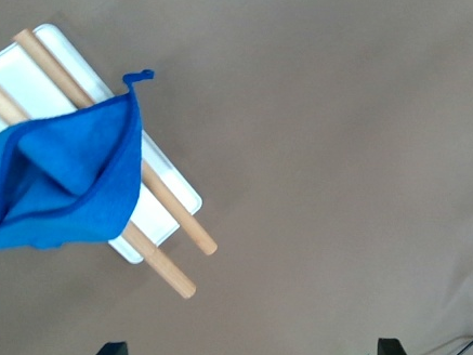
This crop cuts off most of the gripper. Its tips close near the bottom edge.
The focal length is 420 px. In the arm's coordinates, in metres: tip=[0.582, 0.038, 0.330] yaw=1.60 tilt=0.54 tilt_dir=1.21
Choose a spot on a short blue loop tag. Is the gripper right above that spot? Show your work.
Short blue loop tag: pixel (140, 77)
Where the gripper would land: (120, 173)
Gap right in the image ≈ 0.030 m
Gap up in the image ≈ 0.098 m
Image right, in the arm's axes = (cos(yaw), sin(yaw)) = (cos(1.60), sin(1.60)) = (-0.029, 1.000)
Image up, in the arm's axes = (-sin(yaw), cos(yaw)) = (-1.000, -0.029)
Move = gap right × image right + gap up × image up = 0.030 × (-0.029, 1.000) + 0.098 × (-1.000, -0.029) = (-0.099, 0.027) m
Goal = tip + move = (0.582, 0.038) + (-0.099, 0.027) = (0.483, 0.065) m
Length of the move = √((-0.099)² + 0.027²) = 0.103 m
Lined up (within 0.02 m)? 0.103 ≥ 0.02, so no
